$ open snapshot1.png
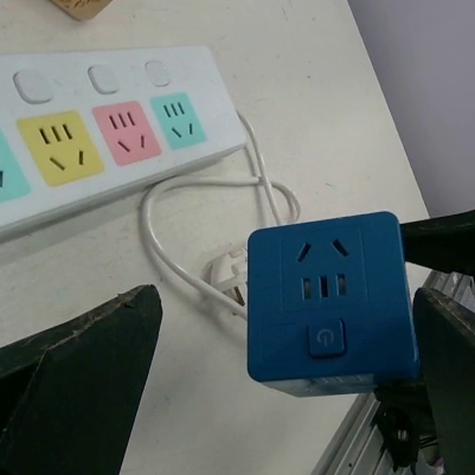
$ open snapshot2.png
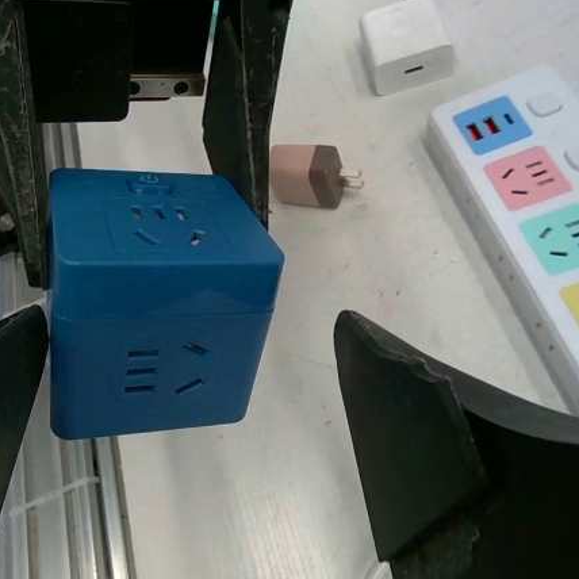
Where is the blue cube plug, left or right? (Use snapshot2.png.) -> Left.
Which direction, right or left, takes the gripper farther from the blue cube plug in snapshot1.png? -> Left.
